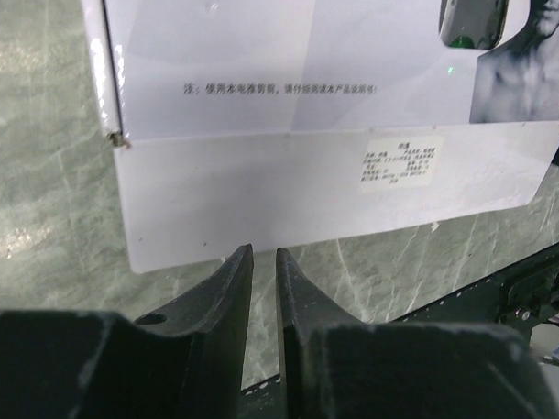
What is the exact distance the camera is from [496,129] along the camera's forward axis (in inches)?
7.98

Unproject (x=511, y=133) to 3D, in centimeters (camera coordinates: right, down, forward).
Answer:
(13.7, -4.5, 21.0)

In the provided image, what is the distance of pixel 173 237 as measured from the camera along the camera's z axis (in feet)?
0.51

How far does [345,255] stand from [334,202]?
93mm

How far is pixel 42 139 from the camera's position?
0.554 ft

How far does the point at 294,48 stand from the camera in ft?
0.47

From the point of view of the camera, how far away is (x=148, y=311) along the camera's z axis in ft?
0.70

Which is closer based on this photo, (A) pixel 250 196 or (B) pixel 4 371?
(B) pixel 4 371

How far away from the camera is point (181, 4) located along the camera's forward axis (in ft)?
0.41

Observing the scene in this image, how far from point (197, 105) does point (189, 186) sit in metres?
0.03

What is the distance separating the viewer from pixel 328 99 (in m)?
0.16

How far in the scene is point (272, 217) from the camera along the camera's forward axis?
0.555ft

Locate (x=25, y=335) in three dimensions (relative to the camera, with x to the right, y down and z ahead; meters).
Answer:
(-0.023, 0.012, 0.032)

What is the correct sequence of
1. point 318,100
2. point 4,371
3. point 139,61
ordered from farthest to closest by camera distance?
point 318,100
point 139,61
point 4,371

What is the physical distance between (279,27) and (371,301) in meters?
0.22

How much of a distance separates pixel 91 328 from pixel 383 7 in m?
0.17

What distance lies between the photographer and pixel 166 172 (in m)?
0.14

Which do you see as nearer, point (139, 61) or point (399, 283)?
point (139, 61)

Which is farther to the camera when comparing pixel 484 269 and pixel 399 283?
pixel 484 269

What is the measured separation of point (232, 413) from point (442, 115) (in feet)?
0.55

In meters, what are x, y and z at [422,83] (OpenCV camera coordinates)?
(0.069, -0.061, 0.173)

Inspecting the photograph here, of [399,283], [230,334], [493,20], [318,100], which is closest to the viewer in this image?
[230,334]

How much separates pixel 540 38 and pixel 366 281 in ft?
0.61
